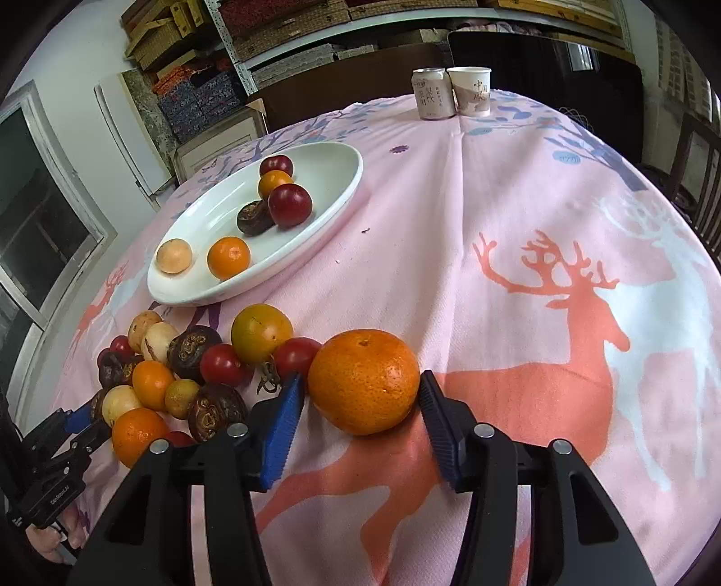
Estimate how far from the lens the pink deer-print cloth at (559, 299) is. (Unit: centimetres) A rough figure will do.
Around 13 centimetres.

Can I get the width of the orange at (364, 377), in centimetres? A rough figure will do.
Around 4 centimetres, I'd say.

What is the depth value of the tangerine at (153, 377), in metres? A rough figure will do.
It's 0.15 metres away.

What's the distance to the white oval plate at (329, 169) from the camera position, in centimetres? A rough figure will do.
Roughly 28 centimetres.

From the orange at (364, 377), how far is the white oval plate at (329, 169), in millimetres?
About 252 millimetres apart.

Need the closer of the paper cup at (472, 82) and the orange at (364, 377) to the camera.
It's the orange.

